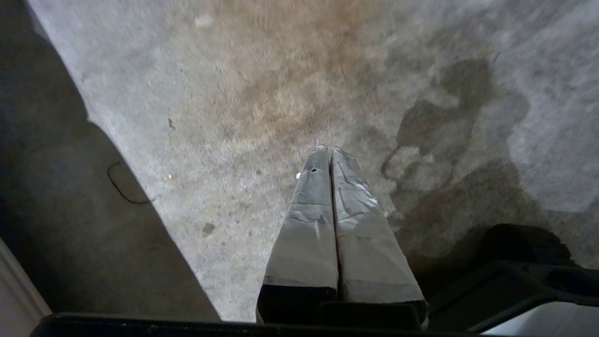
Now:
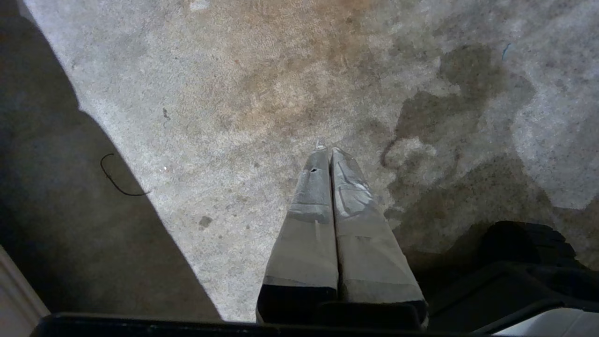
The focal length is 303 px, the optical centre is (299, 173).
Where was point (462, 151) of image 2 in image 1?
[458, 157]
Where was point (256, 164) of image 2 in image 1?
[258, 172]
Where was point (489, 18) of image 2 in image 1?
[478, 30]
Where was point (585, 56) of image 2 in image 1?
[571, 64]
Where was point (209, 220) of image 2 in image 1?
[213, 227]
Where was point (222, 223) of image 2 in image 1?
[225, 229]
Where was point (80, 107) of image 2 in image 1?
[89, 119]
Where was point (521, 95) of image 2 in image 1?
[512, 102]
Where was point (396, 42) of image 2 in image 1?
[391, 53]
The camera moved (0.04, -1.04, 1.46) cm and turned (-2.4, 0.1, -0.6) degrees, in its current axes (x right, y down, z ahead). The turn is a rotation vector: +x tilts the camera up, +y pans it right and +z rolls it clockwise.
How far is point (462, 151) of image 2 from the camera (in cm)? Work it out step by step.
Same point in image 1: (458, 157)
Lens distortion: small
With the camera's turn undone = (458, 157) rotated by (2.4, -0.1, 0.6) degrees = (458, 146)
Shift in y = 146 - 151 = -5 px, too small to triangulate
Depth ≈ 48.1 cm
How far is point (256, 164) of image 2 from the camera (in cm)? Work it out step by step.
Same point in image 1: (258, 172)
Lens distortion: small
With the camera's turn undone = (258, 172) rotated by (2.4, -0.1, 0.6) degrees = (257, 159)
Shift in y = 159 - 164 = -5 px, too small to triangulate
Depth ≈ 49.9 cm
